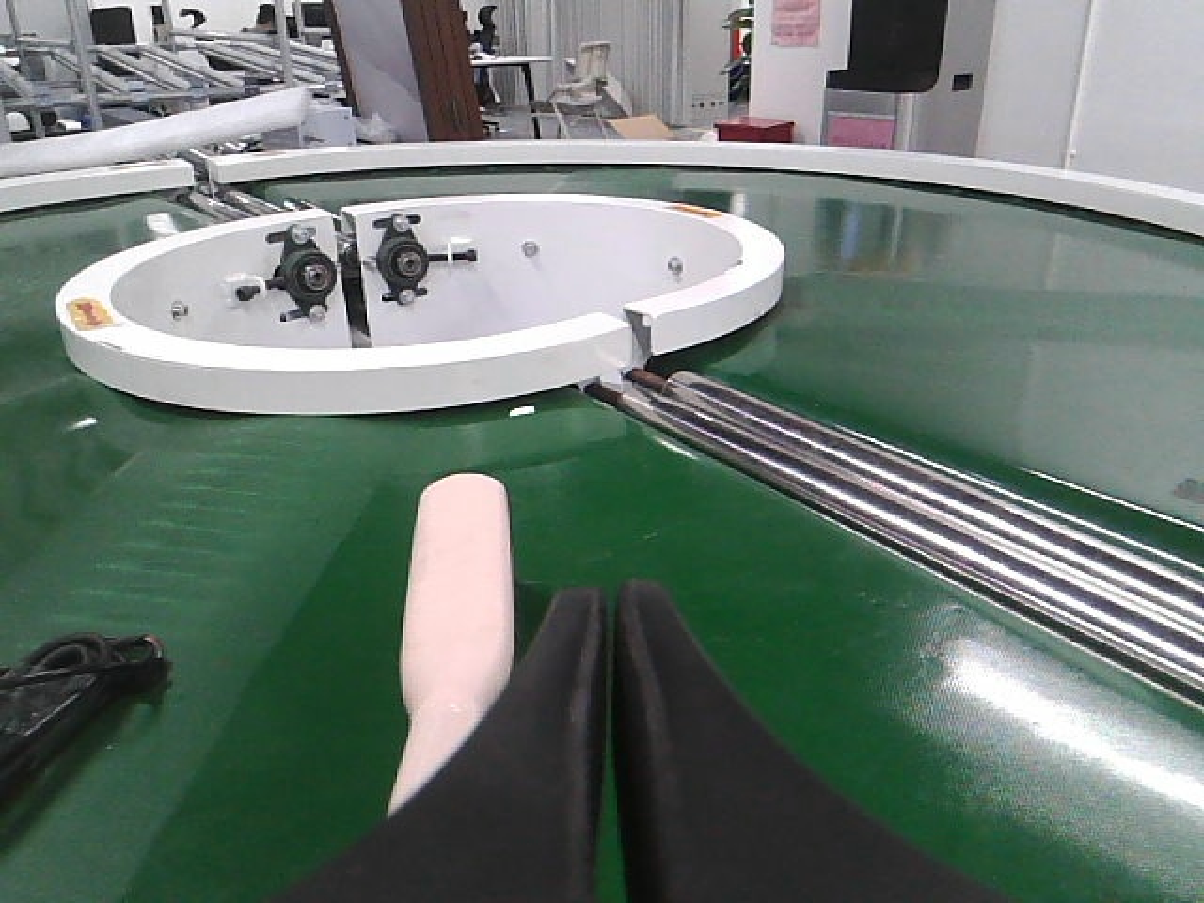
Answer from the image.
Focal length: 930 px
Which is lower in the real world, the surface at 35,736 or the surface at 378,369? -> the surface at 35,736
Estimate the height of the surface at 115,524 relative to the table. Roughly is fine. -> 0.00 m
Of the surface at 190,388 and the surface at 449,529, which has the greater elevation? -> the surface at 449,529
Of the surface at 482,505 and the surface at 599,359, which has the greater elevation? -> the surface at 482,505
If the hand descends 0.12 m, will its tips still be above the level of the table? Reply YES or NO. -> YES
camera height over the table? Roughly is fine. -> 0.25 m
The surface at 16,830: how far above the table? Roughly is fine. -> 0.00 m
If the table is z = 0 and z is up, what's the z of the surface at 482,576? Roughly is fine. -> 0.06 m
